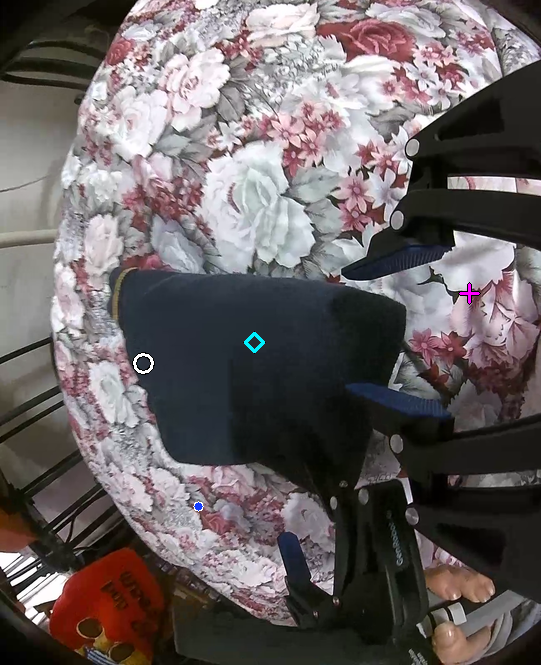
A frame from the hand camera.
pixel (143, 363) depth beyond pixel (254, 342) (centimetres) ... 3.3
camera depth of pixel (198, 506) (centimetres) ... 29.4
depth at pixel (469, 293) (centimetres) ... 12.9
